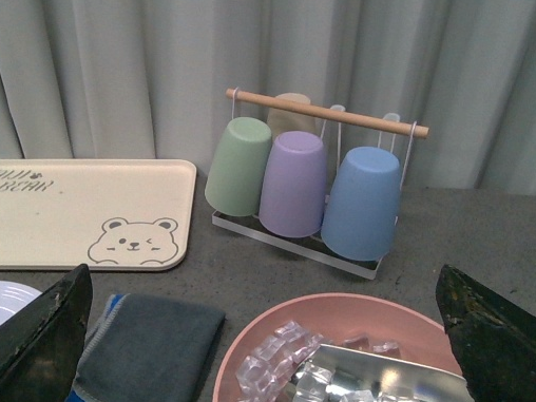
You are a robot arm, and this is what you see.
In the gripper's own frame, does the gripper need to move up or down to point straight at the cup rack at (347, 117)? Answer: down
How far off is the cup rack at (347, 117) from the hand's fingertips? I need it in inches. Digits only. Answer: 17.1
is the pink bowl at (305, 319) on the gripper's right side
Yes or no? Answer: yes
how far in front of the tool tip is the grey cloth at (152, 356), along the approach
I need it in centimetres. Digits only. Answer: 17.9
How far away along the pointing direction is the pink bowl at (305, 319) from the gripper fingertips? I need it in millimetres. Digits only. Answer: 164
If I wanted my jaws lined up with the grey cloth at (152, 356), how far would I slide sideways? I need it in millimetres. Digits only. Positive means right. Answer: -72
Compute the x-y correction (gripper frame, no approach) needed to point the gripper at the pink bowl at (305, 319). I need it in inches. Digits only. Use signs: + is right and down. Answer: (2.4, 7.8)
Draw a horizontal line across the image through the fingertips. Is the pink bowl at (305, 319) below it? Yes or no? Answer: yes
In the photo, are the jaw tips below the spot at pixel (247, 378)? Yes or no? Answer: no
